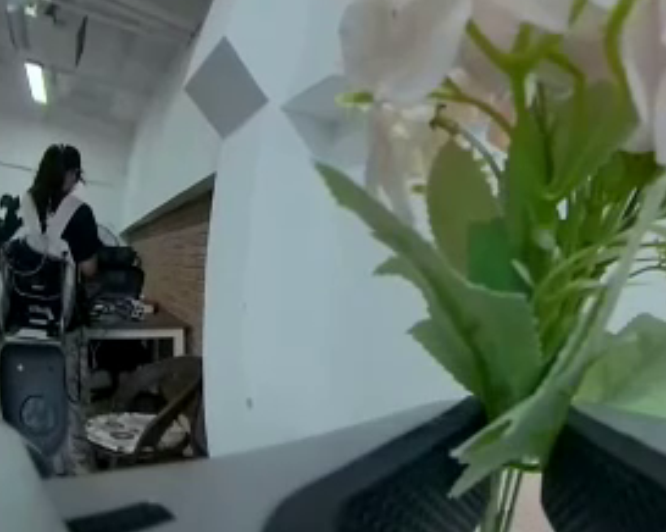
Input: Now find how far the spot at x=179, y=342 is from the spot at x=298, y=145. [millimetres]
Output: about 1585 millimetres
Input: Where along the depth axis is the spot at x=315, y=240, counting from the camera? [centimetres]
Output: about 102.5 centimetres
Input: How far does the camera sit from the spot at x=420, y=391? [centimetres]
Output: about 71.5 centimetres
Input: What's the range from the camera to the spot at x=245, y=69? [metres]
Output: about 0.935 metres
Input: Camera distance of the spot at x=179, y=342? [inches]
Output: about 86.2 inches
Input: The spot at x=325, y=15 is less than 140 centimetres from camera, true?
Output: yes
